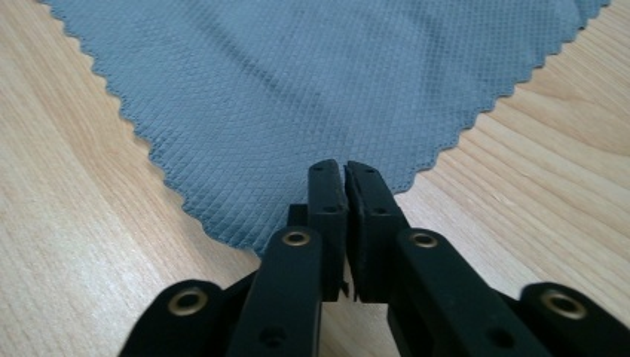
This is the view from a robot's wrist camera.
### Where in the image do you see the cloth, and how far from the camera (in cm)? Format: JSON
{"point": [297, 89], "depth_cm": 13.1}

